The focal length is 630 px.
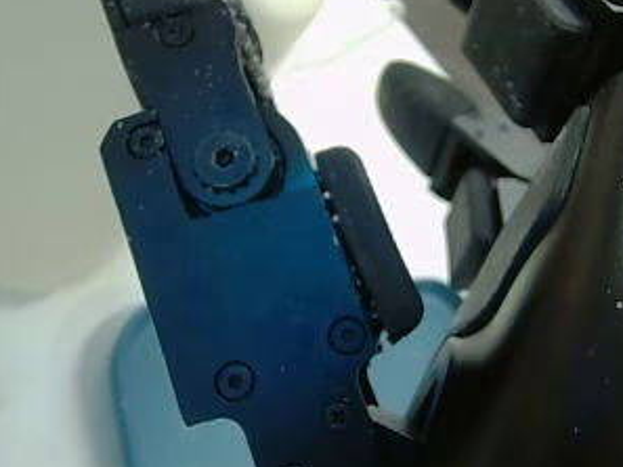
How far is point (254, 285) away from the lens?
7.5 cm

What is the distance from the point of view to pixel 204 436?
0.864ft

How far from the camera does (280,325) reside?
2.90 inches

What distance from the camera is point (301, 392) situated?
7.3cm

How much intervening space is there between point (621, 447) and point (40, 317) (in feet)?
0.782

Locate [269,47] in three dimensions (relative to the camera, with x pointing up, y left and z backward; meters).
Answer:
(0.047, 0.010, -0.161)

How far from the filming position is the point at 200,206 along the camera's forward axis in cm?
7.7

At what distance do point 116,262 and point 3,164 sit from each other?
3.60 inches

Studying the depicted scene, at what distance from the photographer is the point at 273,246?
0.246 ft

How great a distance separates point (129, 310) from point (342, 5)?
346 millimetres

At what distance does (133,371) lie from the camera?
25.9cm

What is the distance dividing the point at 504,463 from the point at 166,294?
0.042 meters

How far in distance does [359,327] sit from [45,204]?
0.537ft

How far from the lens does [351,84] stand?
47.3 centimetres

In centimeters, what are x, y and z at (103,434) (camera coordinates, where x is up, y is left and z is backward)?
(-7.2, 7.3, -24.7)

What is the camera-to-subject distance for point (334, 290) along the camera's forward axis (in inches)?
2.89

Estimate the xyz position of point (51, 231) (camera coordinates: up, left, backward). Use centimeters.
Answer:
(0.1, 8.1, -22.0)
